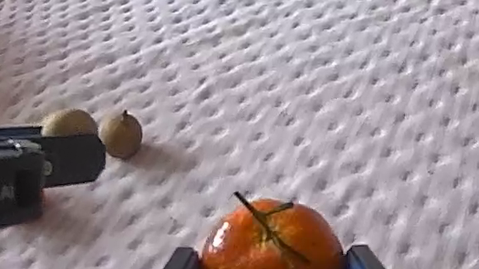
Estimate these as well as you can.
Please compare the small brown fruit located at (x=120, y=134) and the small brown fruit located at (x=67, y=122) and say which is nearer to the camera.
the small brown fruit located at (x=67, y=122)
